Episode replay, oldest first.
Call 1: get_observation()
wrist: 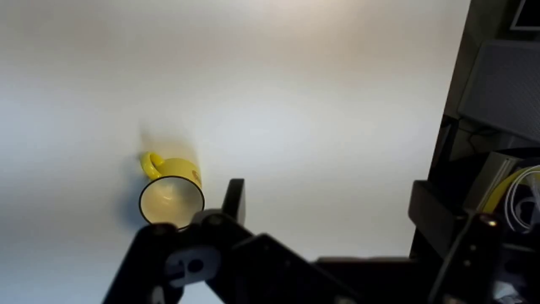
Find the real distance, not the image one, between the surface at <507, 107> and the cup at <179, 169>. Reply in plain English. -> The Euclidean distance from the surface at <507, 107> to the cup at <179, 169> measures 1531 mm.
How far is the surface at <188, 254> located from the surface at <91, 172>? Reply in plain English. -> The real-world distance between the surface at <188, 254> and the surface at <91, 172> is approximately 486 mm.
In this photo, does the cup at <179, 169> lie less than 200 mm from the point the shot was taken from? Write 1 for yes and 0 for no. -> 0
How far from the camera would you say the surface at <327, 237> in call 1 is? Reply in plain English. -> The estimated depth of the surface at <327, 237> in call 1 from the camera is 686 mm.
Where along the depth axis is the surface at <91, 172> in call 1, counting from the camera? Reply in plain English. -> Along the camera's viewing axis, the surface at <91, 172> in call 1 is 515 mm out.
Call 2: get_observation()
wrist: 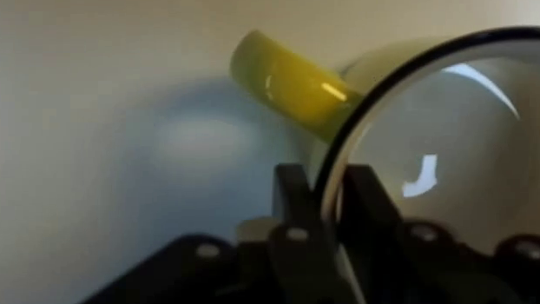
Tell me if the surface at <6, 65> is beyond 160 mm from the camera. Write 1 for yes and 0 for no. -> 1
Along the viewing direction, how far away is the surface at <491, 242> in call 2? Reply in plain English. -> The z-distance from the camera to the surface at <491, 242> in call 2 is 245 mm.
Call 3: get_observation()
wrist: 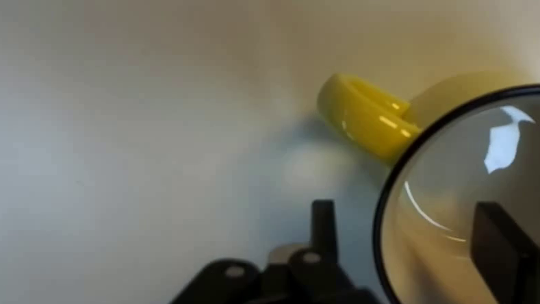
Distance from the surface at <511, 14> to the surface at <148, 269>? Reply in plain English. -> Between the surface at <148, 269> and the surface at <511, 14>, the distance is 222 mm.
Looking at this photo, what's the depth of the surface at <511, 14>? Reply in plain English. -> Measured from the camera, the surface at <511, 14> is 210 mm away.
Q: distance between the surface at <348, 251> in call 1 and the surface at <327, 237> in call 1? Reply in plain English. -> A string stretched from the surface at <348, 251> in call 1 to the surface at <327, 237> in call 1 would measure 72 mm.
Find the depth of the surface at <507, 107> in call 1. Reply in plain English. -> The camera sees the surface at <507, 107> in call 1 at a depth of 1398 mm.
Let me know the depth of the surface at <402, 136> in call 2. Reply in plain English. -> The surface at <402, 136> in call 2 sits 240 mm from the camera.
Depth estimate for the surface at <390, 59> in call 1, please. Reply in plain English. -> The image puts the surface at <390, 59> in call 1 at a depth of 552 mm.
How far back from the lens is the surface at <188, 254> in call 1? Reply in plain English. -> The surface at <188, 254> in call 1 is at a depth of 111 mm.
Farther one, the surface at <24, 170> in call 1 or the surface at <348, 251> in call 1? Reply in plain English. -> Of the pair the surface at <24, 170> in call 1 and the surface at <348, 251> in call 1, the one farther out is the surface at <348, 251> in call 1.
